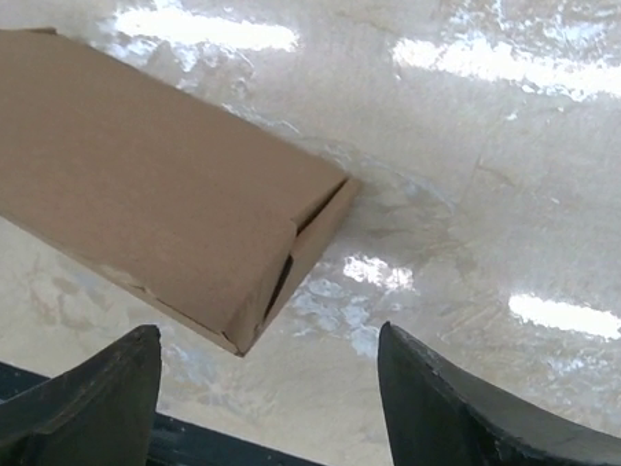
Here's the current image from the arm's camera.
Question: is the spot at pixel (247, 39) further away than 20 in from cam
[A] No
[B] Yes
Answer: A

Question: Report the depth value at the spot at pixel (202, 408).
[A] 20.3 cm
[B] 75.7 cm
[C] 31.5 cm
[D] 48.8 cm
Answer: C

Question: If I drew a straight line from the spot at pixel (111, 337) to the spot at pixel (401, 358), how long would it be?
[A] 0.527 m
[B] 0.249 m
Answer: B

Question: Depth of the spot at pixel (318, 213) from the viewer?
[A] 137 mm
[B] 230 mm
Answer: B

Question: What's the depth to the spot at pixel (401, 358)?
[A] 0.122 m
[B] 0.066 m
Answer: A

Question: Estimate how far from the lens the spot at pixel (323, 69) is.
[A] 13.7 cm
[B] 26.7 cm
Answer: B

